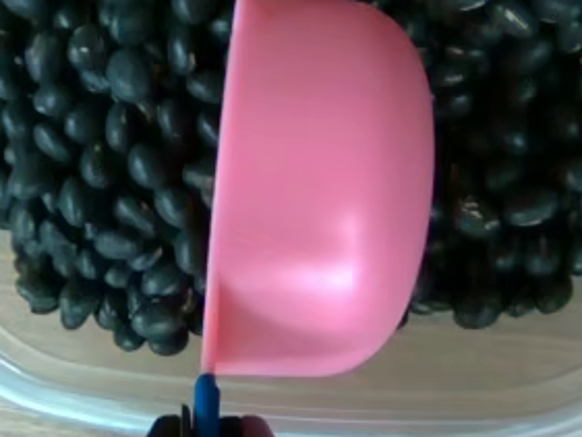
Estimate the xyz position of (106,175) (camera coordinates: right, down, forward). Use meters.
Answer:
(-0.041, -0.010, 0.144)

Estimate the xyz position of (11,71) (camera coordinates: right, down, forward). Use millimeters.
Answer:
(-63, -33, 144)

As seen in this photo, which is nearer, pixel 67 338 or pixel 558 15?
pixel 558 15

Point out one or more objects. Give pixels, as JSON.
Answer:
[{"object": "pink scoop", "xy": [313, 185]}]

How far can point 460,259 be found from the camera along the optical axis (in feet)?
0.496

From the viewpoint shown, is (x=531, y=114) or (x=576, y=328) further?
(x=576, y=328)

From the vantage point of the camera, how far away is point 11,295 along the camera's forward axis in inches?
8.79

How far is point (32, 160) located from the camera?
147mm

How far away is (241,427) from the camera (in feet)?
0.286

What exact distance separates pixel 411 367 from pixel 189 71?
0.117 m

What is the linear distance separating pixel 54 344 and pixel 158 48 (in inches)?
5.14

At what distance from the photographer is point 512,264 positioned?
14.5 centimetres

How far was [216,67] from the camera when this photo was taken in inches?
5.51

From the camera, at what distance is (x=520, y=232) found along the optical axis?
0.146m

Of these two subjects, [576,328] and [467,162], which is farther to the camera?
[576,328]

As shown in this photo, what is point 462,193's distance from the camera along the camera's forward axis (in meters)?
0.147

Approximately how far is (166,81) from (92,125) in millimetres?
19
